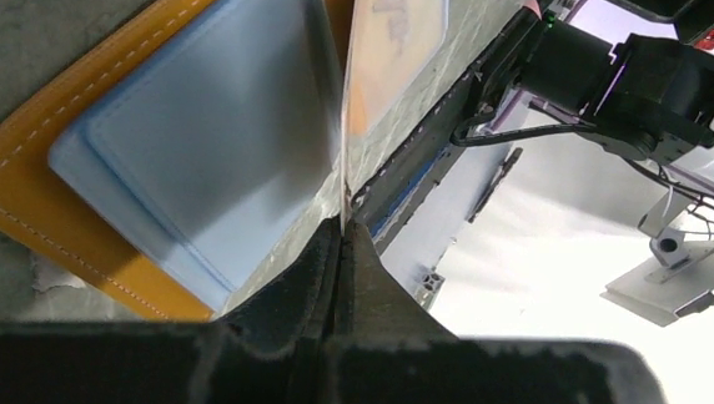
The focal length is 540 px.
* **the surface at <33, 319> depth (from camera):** 119 millimeters
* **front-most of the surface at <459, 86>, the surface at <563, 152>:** The surface at <459, 86>
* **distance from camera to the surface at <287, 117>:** 144 millimeters
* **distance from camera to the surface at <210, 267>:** 152 millimeters
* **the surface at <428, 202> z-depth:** 474 millimeters
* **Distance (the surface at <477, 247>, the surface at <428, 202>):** 935 millimeters
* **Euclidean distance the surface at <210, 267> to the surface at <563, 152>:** 1061 millimeters
